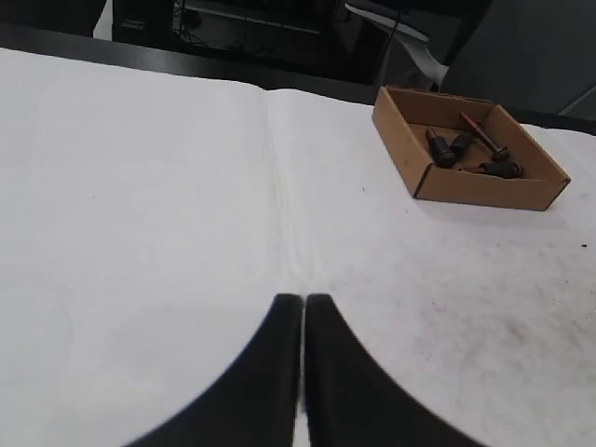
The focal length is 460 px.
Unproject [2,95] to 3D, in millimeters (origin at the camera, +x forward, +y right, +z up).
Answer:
(401, -256, 94)

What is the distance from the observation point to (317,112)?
518 millimetres

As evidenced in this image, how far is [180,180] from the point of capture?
368 millimetres

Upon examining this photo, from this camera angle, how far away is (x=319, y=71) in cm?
238.4

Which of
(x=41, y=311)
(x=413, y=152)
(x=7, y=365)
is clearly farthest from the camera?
(x=413, y=152)

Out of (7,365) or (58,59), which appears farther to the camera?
(58,59)

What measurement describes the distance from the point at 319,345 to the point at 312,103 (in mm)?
466

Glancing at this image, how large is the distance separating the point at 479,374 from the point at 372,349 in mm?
68

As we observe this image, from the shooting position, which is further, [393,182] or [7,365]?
[393,182]

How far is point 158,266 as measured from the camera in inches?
11.58

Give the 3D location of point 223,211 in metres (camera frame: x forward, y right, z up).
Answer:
(0.350, -0.057, -0.006)

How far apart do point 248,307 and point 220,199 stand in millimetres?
105

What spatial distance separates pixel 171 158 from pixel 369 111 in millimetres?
264

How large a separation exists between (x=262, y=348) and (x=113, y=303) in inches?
8.15

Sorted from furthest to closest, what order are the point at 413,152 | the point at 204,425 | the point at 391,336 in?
1. the point at 413,152
2. the point at 391,336
3. the point at 204,425

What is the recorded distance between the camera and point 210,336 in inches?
10.37

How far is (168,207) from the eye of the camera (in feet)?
1.11

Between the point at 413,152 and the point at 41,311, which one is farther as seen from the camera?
the point at 413,152

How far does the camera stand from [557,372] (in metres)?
0.30

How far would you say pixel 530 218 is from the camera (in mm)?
447

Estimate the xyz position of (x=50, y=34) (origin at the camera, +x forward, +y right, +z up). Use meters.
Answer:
(0.515, -0.275, 0.187)

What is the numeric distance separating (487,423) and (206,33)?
8.345 ft

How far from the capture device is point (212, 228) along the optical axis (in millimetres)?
333
